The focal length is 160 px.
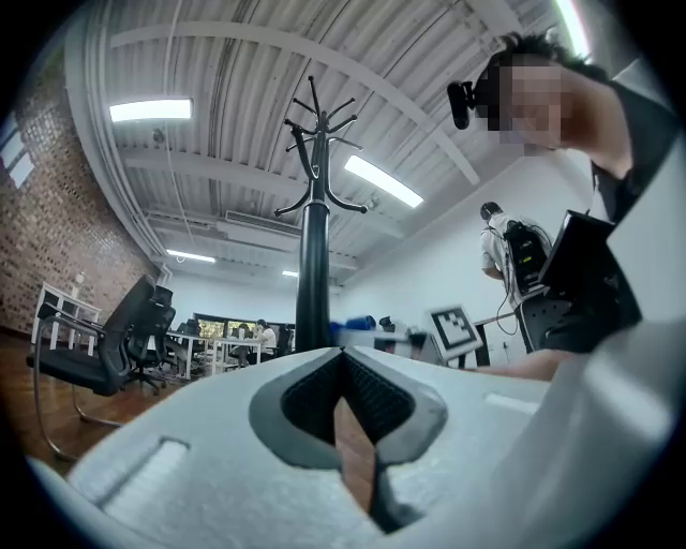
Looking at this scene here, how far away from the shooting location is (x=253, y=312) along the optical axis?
4.262 m

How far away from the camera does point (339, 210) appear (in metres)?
2.552

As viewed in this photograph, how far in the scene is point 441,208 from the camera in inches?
99.00

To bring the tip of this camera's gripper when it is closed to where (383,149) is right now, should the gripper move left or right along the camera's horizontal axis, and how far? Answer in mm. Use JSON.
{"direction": "right", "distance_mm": 558}

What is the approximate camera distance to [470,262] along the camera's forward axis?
208.9cm

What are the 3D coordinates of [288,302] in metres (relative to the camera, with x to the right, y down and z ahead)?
(-1.627, 0.985, 4.794)

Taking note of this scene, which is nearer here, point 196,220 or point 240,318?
point 196,220

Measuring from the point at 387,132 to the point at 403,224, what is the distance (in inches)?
75.16

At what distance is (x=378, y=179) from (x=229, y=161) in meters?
2.105

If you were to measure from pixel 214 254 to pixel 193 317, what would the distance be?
73.31 inches

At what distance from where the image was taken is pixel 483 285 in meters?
1.874

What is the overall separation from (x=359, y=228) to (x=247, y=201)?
7.539 feet

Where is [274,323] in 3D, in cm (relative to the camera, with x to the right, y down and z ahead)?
(-197.9, 155.4, 447.2)

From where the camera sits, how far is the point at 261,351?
2466 millimetres

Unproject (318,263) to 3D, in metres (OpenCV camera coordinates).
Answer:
(-0.035, -0.012, 0.246)

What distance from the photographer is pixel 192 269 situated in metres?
3.461

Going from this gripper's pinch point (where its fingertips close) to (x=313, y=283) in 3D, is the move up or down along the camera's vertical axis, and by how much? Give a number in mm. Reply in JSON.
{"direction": "up", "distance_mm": 35}

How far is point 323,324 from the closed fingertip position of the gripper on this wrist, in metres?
0.106

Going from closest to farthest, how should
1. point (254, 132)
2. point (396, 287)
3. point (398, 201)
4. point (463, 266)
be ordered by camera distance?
point (254, 132), point (463, 266), point (398, 201), point (396, 287)

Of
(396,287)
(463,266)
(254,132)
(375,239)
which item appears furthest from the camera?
(375,239)

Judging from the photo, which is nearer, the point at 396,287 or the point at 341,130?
the point at 341,130

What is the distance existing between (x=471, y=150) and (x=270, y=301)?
18.685 ft

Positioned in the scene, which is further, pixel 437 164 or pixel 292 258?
pixel 292 258

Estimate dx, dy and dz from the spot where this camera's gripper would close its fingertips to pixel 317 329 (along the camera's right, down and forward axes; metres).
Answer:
(-0.039, 0.023, 0.092)

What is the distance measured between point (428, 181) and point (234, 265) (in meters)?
5.036

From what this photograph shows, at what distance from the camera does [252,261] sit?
171.62 inches

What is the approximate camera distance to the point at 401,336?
7.71 inches
